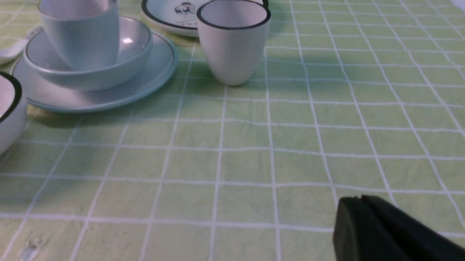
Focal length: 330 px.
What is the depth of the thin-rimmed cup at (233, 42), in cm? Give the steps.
Actual span ≈ 6.8 cm
Edges: (200, 42), (265, 42)
Span in the image = 265 − 200 = 65 px
Depth = focal length × actual span / span in the image = 330 × 6.8 / 65 = 34.5 cm
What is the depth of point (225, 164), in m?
0.30
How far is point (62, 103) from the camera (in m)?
0.34
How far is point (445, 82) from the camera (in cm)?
39.6
